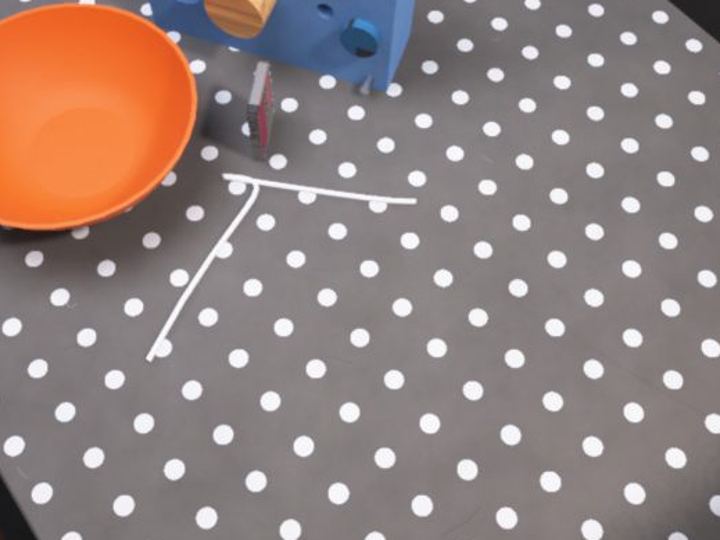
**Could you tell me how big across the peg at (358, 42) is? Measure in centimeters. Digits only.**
3

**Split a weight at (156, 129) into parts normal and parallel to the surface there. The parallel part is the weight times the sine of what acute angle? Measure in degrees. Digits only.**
37

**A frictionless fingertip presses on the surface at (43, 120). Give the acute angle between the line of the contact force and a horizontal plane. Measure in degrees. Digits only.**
82

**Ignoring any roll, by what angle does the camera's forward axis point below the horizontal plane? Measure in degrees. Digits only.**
64

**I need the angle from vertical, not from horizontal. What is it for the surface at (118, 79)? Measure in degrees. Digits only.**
49

